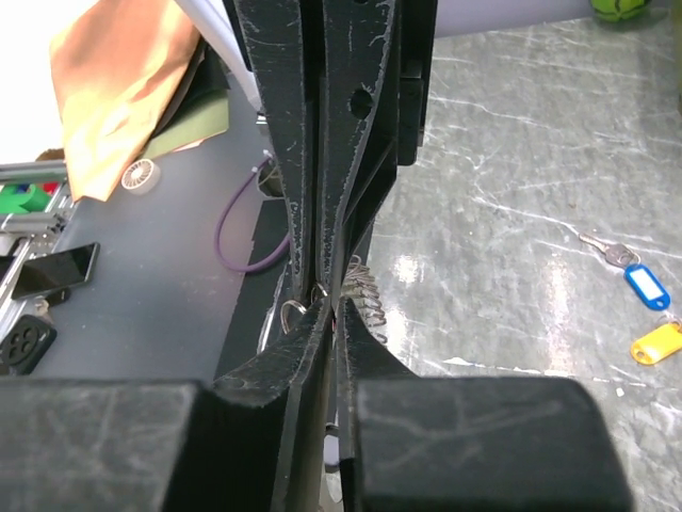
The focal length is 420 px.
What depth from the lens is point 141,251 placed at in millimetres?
622

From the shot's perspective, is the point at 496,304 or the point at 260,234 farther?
the point at 260,234

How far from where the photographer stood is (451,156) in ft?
1.768

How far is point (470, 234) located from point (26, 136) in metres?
0.981

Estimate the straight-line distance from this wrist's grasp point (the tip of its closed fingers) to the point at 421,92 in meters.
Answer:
0.090

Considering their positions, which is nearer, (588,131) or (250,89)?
(250,89)

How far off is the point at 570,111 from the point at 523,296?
0.841 feet

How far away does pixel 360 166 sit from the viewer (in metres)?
0.163

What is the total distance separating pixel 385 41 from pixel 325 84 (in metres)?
0.024

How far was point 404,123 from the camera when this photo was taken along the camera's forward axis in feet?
0.578

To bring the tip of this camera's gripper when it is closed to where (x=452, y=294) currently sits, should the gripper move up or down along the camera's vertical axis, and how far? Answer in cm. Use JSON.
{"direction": "down", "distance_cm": 2.6}

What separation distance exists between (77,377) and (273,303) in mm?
288

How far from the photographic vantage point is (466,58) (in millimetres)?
617

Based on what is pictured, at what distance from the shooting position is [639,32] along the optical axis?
0.542 m

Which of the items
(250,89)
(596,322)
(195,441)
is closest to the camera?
(195,441)

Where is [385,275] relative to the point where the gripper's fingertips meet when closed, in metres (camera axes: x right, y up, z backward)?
(0.047, -0.007, -0.336)

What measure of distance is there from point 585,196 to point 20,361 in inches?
29.66

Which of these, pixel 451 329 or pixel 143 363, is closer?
pixel 451 329

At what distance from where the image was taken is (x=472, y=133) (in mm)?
546

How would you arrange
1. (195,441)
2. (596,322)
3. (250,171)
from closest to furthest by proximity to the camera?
(195,441), (596,322), (250,171)

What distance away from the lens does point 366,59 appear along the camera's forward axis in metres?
0.128

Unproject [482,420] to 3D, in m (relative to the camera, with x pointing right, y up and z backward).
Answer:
(0.010, -0.013, -0.032)

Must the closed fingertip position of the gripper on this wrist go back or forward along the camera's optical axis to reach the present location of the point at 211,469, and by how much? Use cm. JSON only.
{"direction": "back", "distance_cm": 10.5}

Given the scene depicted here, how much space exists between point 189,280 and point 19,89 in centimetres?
79.1

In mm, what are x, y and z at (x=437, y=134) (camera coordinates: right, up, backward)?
(119, 160, -563)

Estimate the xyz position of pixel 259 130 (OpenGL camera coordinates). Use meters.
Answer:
(-0.137, 0.189, -0.643)

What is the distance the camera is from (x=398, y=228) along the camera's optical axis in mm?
511
